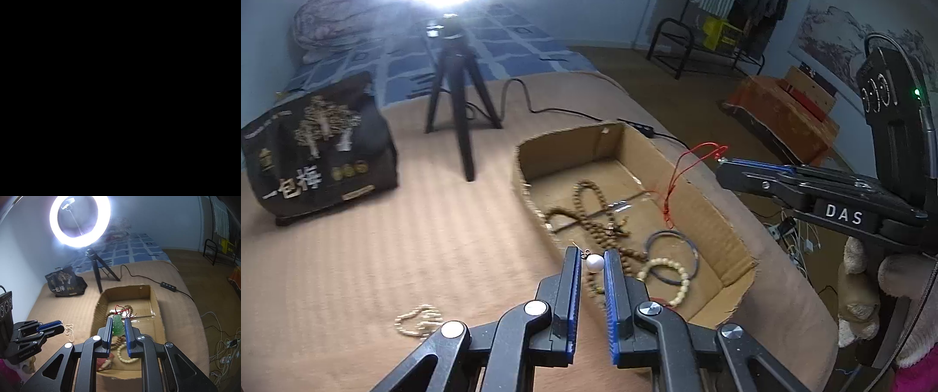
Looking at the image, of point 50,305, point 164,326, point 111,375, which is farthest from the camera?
point 50,305

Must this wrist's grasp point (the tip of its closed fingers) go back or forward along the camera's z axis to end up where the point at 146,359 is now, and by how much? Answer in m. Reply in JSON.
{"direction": "back", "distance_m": 0.077}

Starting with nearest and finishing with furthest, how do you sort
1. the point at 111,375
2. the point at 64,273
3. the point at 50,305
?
the point at 111,375
the point at 64,273
the point at 50,305

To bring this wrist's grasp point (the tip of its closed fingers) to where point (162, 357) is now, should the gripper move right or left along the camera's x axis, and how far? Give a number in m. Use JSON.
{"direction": "right", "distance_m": 0.037}

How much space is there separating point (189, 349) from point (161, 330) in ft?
0.410

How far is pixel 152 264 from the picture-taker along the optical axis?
480 millimetres

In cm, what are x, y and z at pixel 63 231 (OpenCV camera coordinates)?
(-21.8, -25.6, 24.9)

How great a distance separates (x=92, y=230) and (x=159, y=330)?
0.356m

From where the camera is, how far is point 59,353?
0.171 ft

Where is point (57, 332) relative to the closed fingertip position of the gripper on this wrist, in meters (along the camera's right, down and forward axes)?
(-0.116, 0.030, 0.007)

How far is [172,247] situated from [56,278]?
1.786 metres

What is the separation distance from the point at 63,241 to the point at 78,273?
1.145ft

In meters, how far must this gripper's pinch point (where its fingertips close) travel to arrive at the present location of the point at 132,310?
0.176

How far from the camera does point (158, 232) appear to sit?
1171 mm

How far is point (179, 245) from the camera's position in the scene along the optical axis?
4.096 feet

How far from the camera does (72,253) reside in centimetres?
101.9

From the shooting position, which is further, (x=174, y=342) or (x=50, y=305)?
(x=50, y=305)

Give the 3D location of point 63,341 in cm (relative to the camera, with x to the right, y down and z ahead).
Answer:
(-20.8, 17.0, 27.6)

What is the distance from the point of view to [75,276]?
37.6cm

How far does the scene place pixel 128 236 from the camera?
0.905m

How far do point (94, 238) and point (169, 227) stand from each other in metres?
1.541

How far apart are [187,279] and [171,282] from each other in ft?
2.224

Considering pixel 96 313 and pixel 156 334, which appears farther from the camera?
pixel 96 313

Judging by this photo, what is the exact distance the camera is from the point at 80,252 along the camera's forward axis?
1.047 m

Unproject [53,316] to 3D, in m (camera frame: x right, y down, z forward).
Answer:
(-0.332, 0.101, 0.375)

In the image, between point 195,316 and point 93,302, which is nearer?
point 195,316

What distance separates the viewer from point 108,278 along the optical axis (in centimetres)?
47.7
